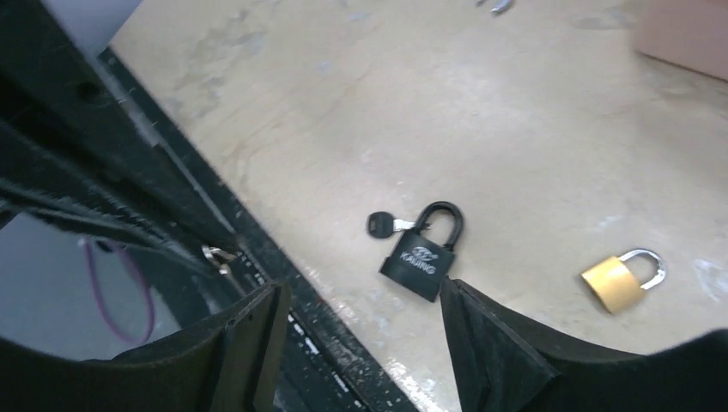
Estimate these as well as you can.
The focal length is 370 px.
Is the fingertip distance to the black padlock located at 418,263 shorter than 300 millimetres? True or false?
true
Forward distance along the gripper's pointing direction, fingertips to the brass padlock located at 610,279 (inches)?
about 3.1 inches
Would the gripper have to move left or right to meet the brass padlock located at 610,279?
right
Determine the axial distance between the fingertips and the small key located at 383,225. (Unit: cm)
about 15.9 centimetres
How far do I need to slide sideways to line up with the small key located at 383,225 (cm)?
right by 1.5 centimetres
